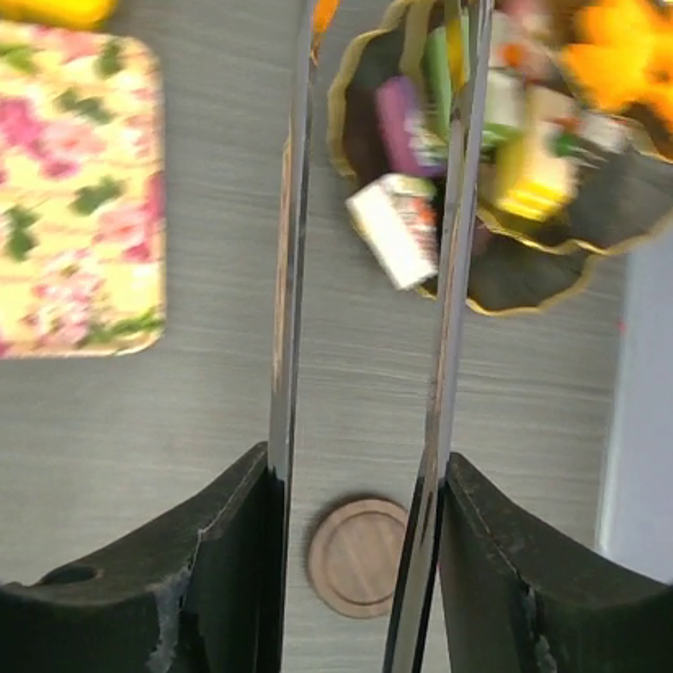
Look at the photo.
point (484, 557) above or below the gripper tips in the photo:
below
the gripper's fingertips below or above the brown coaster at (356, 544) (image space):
above
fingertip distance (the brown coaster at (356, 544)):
33.3 cm
